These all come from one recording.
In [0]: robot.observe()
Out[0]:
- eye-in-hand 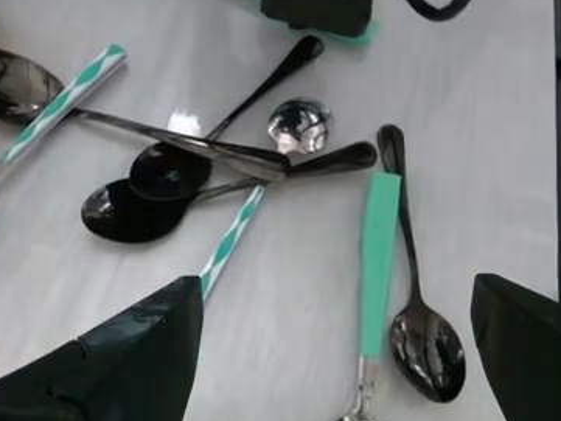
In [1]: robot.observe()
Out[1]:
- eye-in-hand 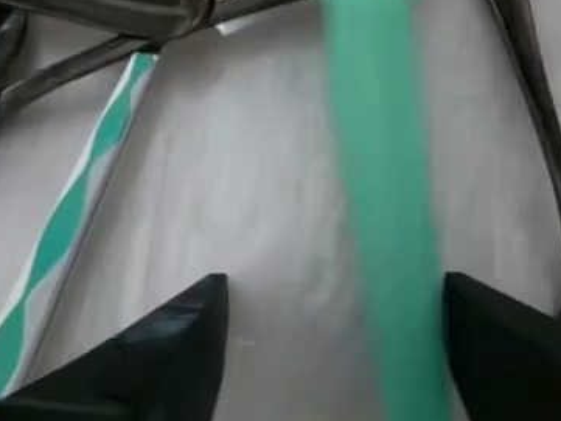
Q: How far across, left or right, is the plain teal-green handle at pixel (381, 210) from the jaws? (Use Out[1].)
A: 0.010m to the right
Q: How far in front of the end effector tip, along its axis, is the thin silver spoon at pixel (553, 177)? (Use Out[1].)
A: 0.012m
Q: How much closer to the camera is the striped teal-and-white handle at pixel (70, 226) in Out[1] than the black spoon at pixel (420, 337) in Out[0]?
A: 0.159m
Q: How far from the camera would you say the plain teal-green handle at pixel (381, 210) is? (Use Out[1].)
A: 0.105m
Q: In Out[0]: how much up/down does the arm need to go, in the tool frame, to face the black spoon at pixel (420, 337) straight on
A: 0.097m down
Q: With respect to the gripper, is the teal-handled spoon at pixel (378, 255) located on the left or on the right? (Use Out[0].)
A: right
